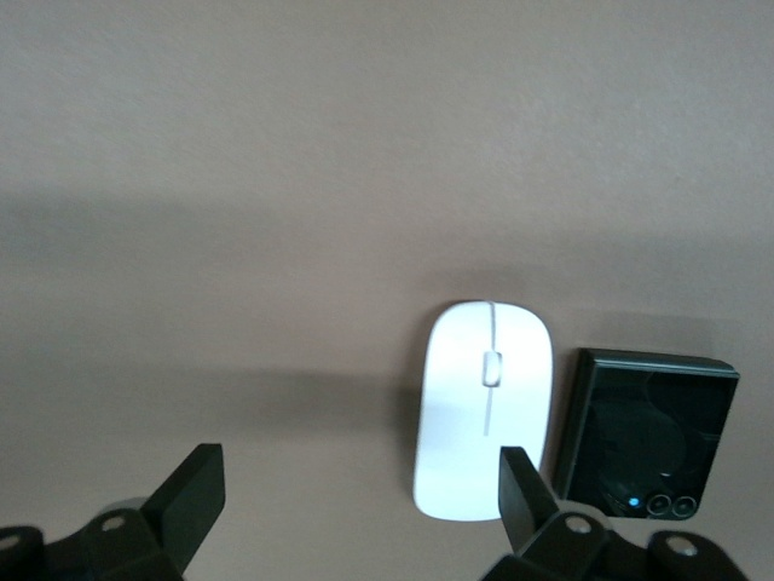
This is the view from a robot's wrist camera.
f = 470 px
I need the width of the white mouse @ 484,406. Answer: around 5.7 cm
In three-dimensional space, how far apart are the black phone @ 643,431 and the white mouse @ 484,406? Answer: around 8.5 cm
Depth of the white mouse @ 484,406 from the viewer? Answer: around 20.5 cm
